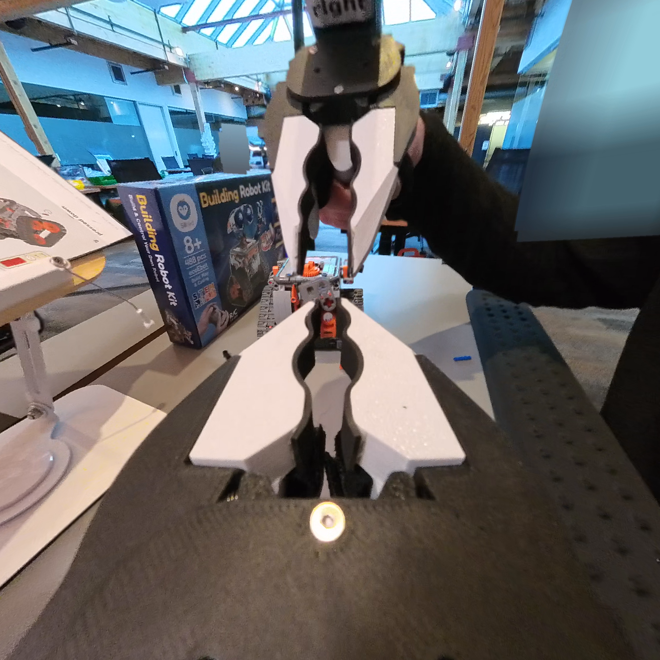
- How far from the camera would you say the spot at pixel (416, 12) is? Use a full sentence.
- The depth of the spot at pixel (416, 12) is 487.3 cm.
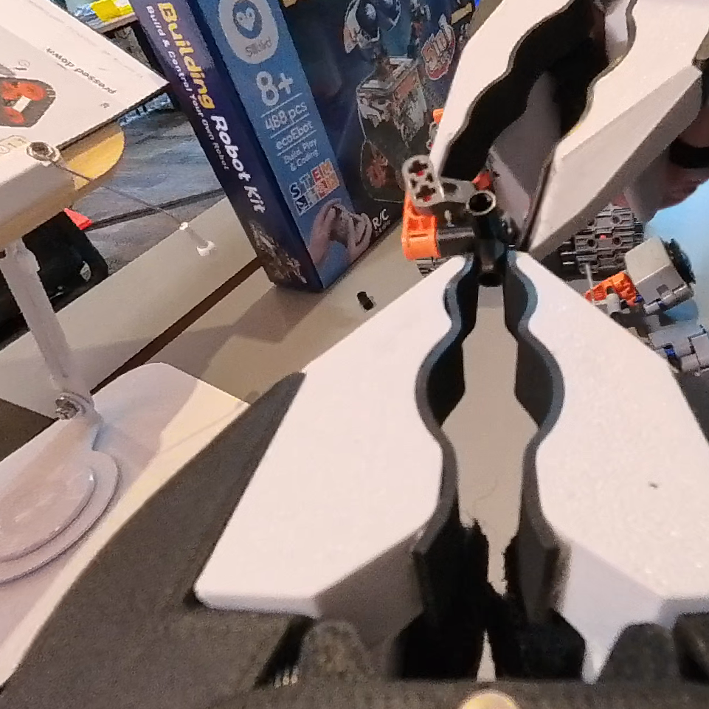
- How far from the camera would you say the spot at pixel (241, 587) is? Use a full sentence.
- The depth of the spot at pixel (241, 587) is 7.0 cm.
